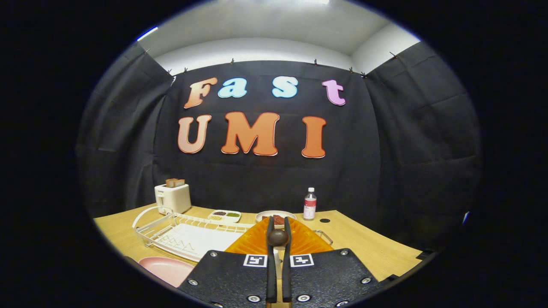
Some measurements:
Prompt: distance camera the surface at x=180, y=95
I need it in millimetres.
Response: 843 mm

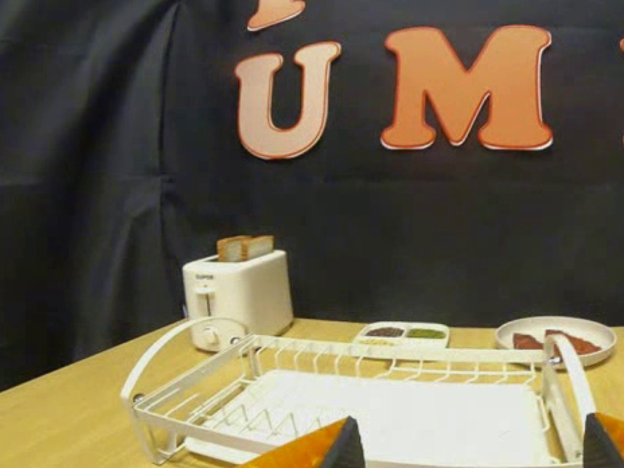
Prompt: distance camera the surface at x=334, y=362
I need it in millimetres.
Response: 617 mm

